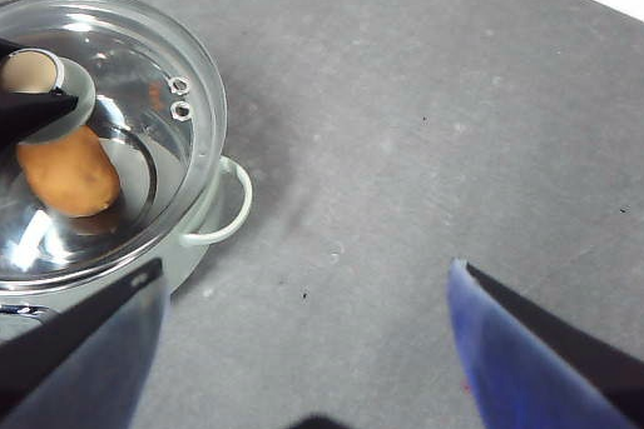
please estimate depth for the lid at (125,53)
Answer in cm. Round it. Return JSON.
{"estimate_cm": 45}
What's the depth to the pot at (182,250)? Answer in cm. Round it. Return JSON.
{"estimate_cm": 42}
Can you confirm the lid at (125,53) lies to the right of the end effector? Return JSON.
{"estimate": false}
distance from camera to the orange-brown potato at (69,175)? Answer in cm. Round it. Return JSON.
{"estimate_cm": 42}
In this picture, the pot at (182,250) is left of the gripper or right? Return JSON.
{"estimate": "left"}
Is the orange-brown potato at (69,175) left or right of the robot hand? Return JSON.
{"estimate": "left"}
